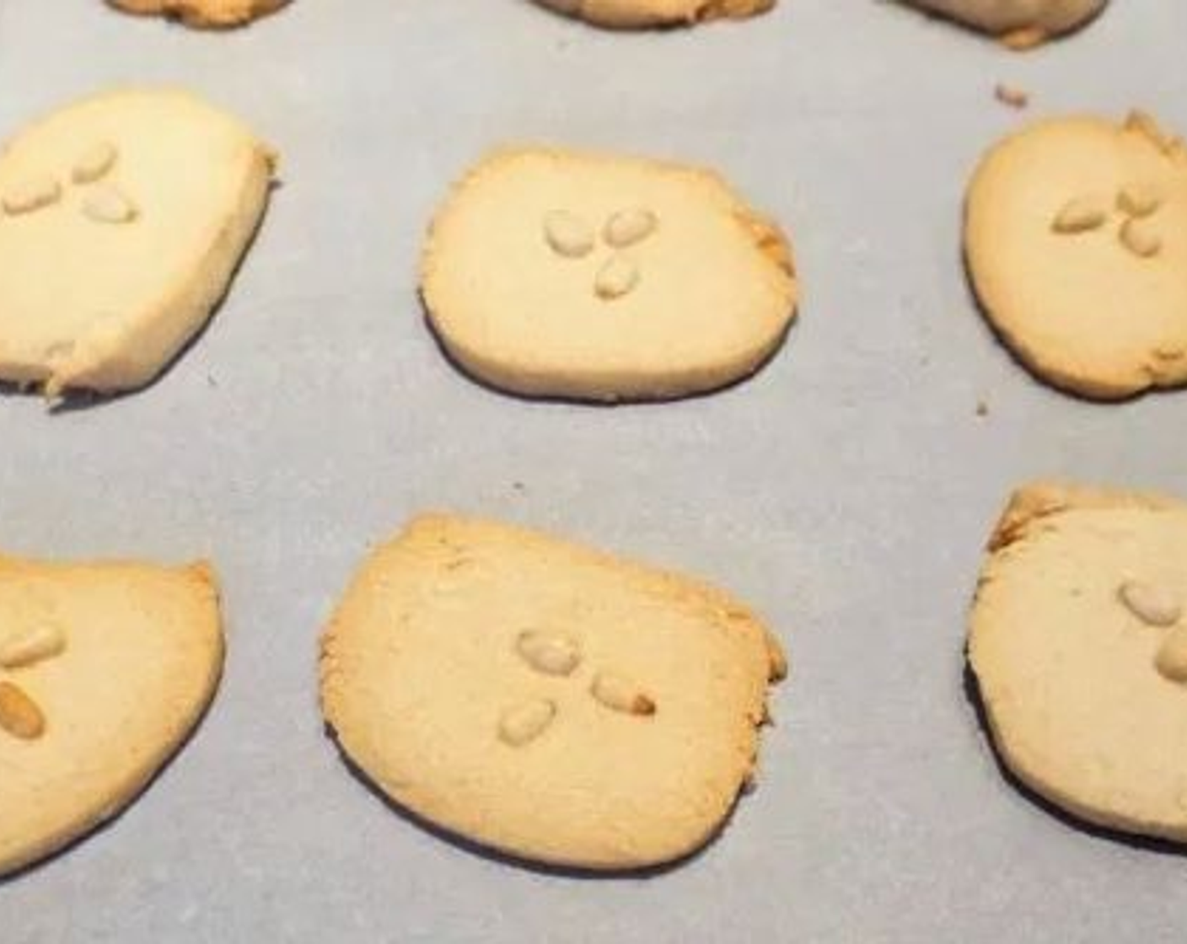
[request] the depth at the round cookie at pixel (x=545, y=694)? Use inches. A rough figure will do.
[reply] approx. 15 in
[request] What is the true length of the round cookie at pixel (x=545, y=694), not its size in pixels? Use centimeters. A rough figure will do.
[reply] approx. 6 cm
